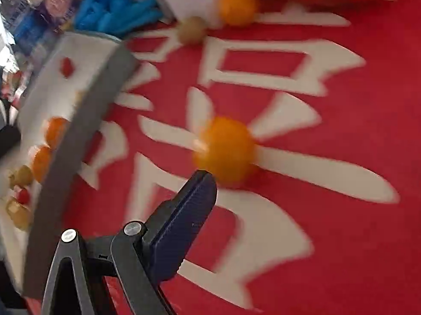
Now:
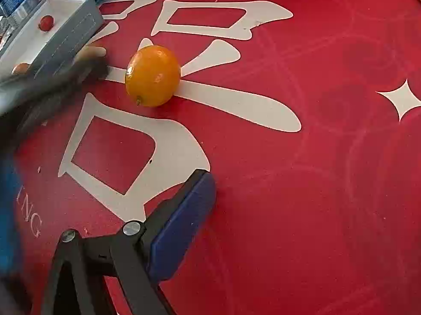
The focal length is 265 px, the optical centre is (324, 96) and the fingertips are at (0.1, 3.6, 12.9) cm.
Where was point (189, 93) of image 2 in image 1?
[270, 162]
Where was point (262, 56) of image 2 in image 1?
[340, 114]
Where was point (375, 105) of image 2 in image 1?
out of view
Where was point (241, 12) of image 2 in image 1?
[302, 56]
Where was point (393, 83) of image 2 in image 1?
out of view
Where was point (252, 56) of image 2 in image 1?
[329, 115]
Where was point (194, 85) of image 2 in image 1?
[272, 152]
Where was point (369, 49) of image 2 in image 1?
out of view
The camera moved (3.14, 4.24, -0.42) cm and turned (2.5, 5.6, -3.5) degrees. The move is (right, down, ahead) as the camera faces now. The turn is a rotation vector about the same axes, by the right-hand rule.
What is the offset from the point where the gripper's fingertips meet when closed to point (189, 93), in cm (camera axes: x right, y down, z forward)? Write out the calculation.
Same point in image 1: (270, 162)
Lens distortion: large, but it mostly cancels out here
With the camera's turn undone = (270, 162) rotated by (-2.5, -5.6, 3.5) degrees = (237, 172)
Shift in y = 172 - 93 = 79 px
Pixels from centre = 172 - 96 = 76 px
Depth = (focal length * move down - pixels from centre * move ahead) / shift = (265 * 4.24 - 76 * (-0.42)) / 79 = (1123.6 - (-31.92)) / 79 = 1155.52 / 79 = 14.6 cm
Right of the camera ~ -8.2 cm
Down from the camera ~ -0.2 cm
From the fingertips = (right, down, depth) - fingertips = (-8.2, -0.2, 14.6) - (0.1, 3.6, 12.9) = (-8.3, -3.8, 1.7) cm
Between the fingers? no
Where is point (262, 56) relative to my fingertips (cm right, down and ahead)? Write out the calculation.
Same point in image 1: (340, 114)
Lens distortion: small
With the camera's turn undone = (340, 114) rotated by (-2.5, -5.6, 3.5) degrees = (313, 126)
Shift in y = 126 - 56 = 70 px
Pixels from centre = 126 - 96 = 30 px
Depth = (focal length * move down - pixels from centre * move ahead) / shift = (265 * 4.24 - 30 * (-0.42)) / 70 = (1123.6 - (-12.6)) / 70 = 1136.2 / 70 = 16.2 cm
Right of the camera = (x - centre x) * depth / focal length = (262 - 324) * 16.2 / 265 = -3.8 cm
Down from the camera = (y - centre y) * depth / focal length = (56 - 96) * 16.2 / 265 = -2.4 cm
From the fingertips = (right, down, depth) - fingertips = (-3.8, -2.4, 16.2) - (0.1, 3.6, 12.9) = (-3.9, -6.0, 3.3) cm
Between the fingers? no
